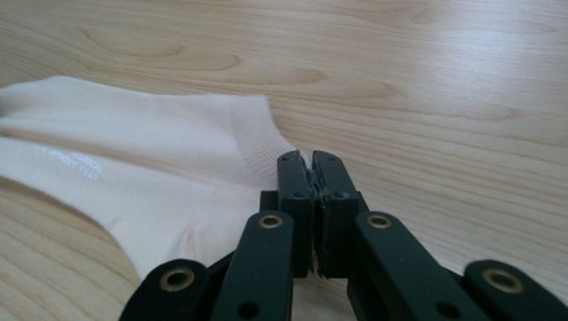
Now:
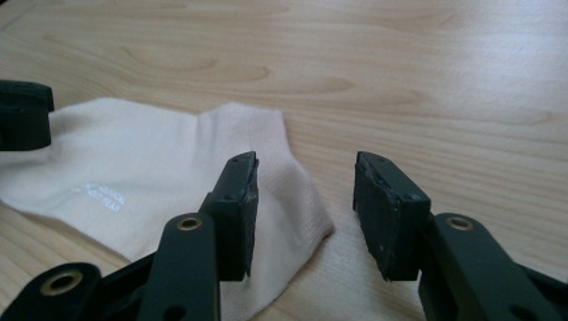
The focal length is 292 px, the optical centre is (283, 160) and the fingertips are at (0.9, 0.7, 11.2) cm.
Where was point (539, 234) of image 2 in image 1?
[500, 228]
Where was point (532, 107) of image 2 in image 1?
[497, 104]
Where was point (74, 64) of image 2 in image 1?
[23, 45]
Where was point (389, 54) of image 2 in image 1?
[362, 46]
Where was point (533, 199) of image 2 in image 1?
[497, 194]
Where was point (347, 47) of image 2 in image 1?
[320, 37]
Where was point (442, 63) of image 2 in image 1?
[414, 57]
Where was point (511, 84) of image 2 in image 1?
[478, 81]
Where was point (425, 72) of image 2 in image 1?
[397, 66]
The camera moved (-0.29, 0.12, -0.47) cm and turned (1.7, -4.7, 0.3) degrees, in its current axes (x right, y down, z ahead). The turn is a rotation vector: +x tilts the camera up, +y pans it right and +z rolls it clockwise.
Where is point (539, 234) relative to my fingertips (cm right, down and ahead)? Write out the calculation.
Match in image 1: (500, 228)
Lens distortion: small
With the camera's turn undone = (500, 228) rotated by (-1.7, 4.7, -0.3) degrees = (542, 241)
Shift in y = 241 - 234 = 7 px, too small to triangulate
Depth by eye ≈ 9.5 cm
Right of the camera = (x - centre x) × depth / focal length = (539 - 283) × 9.5 / 292 = 8.3 cm
Down from the camera = (y - centre y) × depth / focal length = (234 - 160) × 9.5 / 292 = 2.4 cm
From the fingertips = (right, down, depth) - fingertips = (8.3, 2.4, 9.5) - (0.9, 0.7, 11.2) = (7.4, 1.7, -1.7) cm
Between the fingers? no
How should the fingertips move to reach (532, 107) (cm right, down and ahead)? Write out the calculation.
Match in image 1: (497, 104)
Lens distortion: small
With the camera's turn undone = (497, 104) rotated by (-1.7, 4.7, -0.3) degrees = (535, 108)
Shift in x = 535 - 532 = 3 px, too small to triangulate
Depth by eye ≈ 12.0 cm
Right of the camera = (x - centre x) × depth / focal length = (532 - 283) × 12.0 / 292 = 10.2 cm
Down from the camera = (y - centre y) × depth / focal length = (107 - 160) × 12.0 / 292 = -2.2 cm
From the fingertips = (right, down, depth) - fingertips = (10.2, -2.2, 12.0) - (0.9, 0.7, 11.2) = (9.3, -2.9, 0.8) cm
Between the fingers? no
